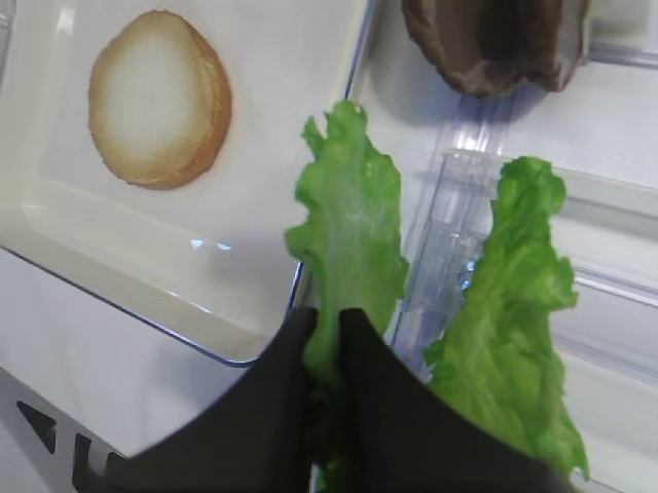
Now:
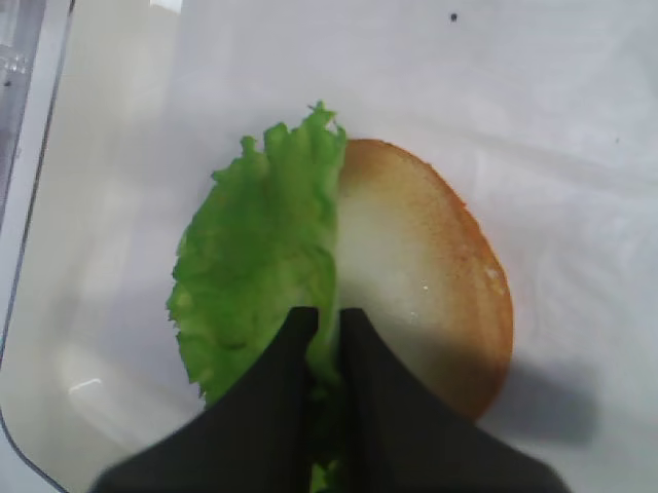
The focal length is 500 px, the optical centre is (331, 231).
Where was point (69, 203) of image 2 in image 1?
[25, 87]
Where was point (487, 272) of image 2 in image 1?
[210, 66]
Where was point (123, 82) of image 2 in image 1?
[58, 16]
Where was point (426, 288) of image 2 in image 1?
[184, 79]
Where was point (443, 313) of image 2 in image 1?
[191, 90]
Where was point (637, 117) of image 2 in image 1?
out of view
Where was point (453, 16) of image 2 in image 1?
out of view
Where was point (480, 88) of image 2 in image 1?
out of view
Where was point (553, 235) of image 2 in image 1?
[250, 52]
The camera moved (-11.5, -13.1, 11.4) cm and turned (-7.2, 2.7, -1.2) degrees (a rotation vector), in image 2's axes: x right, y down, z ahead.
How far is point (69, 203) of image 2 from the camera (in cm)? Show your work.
In image 1: (25, 87)
Lens distortion: small
With the camera's turn undone = (25, 87) rotated by (7.2, -2.7, 1.2) degrees = (-20, 3)
Shift in y = 3 − 203 = -200 px
Pixels from centre = 3 − 231 = -228 px
Depth = (focal length × move down − pixels from centre × move ahead) ÷ shift = (500 × (-13.1) − (-228) × 11.4) ÷ (-200) = (-6550 − (-2599.2)) ÷ (-200) = -3950.8 ÷ (-200) = 19.8 cm
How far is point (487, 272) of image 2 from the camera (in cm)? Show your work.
In image 1: (210, 66)
Lens distortion: small
With the camera's turn undone = (210, 66) rotated by (7.2, -2.7, 1.2) degrees = (182, -13)
Shift in x = 182 − 487 = -305 px
Pixels from centre = 182 − 331 = -149 px
Depth = (focal length × move right − pixels from centre × move ahead) ÷ shift = (500 × (-11.5) − (-149) × 11.4) ÷ (-305) = (-5750 − (-1698.6)) ÷ (-305) = -4051.4 ÷ (-305) = 13.3 cm
